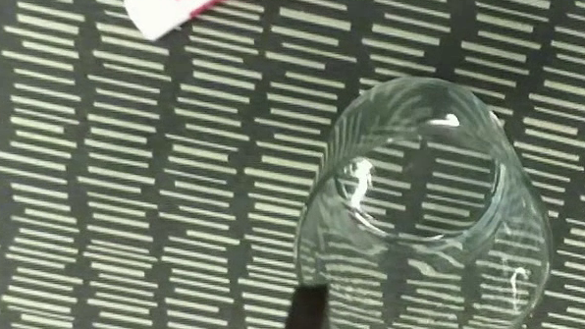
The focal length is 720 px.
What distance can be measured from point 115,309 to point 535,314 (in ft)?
0.63

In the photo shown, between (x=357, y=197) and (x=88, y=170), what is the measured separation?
0.368 feet

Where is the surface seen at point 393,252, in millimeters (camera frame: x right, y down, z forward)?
(44, 39, 310)

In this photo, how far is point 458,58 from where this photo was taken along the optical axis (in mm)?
284

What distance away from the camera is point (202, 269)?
32.3cm

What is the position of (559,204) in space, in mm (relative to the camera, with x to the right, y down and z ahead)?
(115, 17, 299)

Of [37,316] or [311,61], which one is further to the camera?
[37,316]

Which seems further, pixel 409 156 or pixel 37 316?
pixel 37 316

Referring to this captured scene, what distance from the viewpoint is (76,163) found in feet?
1.03

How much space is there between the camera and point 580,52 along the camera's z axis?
10.91 inches

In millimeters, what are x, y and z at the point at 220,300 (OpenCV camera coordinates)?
(-32, 61, 327)

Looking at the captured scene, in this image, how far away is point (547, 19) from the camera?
27.5 cm

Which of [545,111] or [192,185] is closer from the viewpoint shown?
[545,111]

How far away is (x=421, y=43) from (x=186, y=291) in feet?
0.49

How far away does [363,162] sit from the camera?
0.30 meters

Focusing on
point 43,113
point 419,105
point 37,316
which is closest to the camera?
point 419,105

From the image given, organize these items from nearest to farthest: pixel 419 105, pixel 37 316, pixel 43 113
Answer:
pixel 419 105 → pixel 43 113 → pixel 37 316

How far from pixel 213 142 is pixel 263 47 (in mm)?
45

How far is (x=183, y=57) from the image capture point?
0.968ft

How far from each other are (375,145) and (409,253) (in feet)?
0.18

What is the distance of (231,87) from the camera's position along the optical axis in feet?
0.97

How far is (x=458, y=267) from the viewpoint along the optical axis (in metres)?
0.31

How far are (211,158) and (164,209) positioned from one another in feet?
0.10
